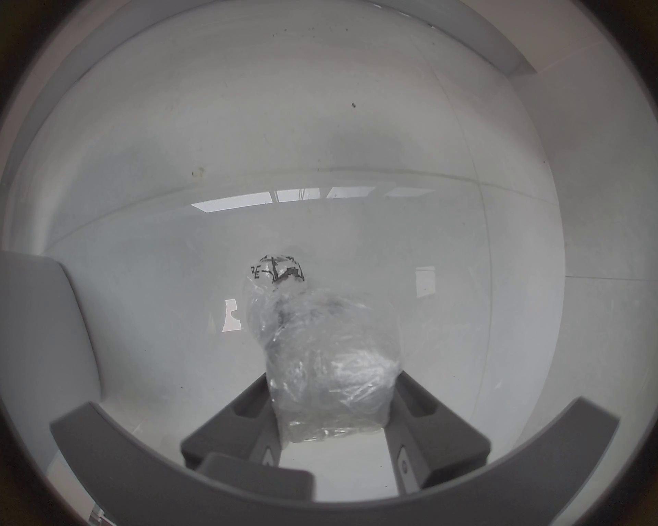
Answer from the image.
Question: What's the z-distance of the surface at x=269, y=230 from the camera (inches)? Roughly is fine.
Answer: About 5 inches.

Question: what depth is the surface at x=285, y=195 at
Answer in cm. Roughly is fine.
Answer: About 12 centimetres.

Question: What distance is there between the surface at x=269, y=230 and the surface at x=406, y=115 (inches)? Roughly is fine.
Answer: About 7 inches.

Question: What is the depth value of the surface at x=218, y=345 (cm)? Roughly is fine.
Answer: About 11 centimetres.

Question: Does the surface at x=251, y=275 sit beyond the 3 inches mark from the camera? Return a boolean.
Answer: True

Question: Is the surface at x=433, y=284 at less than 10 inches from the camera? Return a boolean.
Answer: True

